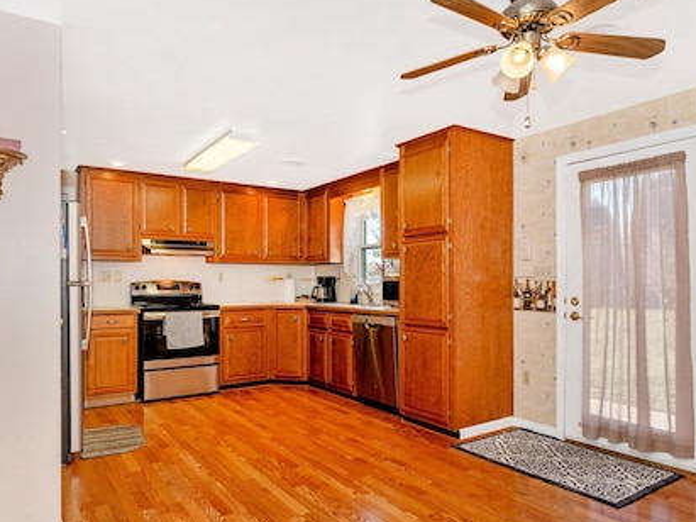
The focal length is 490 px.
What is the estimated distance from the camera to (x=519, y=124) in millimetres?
3837

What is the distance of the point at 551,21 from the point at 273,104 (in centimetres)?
190

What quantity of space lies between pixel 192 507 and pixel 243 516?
0.31 meters

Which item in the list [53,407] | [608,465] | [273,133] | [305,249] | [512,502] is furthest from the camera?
[305,249]

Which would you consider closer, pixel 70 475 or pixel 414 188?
pixel 70 475

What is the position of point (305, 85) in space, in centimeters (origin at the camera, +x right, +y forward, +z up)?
(-26, 303, 104)

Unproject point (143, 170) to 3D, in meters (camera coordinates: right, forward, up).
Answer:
(-2.13, 5.11, 0.92)

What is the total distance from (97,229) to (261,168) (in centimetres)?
176

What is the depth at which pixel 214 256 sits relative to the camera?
5608 millimetres

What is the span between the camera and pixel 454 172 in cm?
383

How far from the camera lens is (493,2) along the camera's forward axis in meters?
2.22

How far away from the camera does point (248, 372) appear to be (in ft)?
17.8

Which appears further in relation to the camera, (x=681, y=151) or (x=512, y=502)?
(x=681, y=151)

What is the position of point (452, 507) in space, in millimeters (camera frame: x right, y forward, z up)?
(560, 2537, -1323)

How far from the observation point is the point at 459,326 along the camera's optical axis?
376 cm

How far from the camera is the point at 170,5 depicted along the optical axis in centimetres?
221

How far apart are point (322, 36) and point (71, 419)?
286 cm

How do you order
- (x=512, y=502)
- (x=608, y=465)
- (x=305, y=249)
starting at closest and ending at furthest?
(x=512, y=502) → (x=608, y=465) → (x=305, y=249)

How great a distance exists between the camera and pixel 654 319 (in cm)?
322

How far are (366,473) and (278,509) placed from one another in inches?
27.6

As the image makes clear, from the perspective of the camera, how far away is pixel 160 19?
7.58 ft

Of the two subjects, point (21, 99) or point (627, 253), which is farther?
point (627, 253)

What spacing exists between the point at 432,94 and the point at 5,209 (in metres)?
2.41
